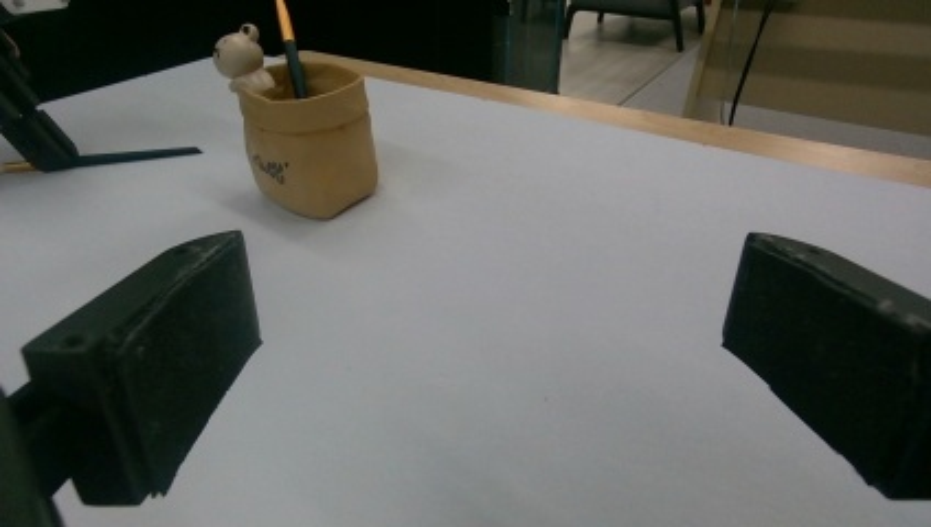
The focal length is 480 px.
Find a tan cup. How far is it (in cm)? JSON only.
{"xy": [308, 135], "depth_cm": 26.5}
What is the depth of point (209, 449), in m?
0.18
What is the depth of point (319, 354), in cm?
21.3
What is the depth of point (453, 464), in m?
0.17
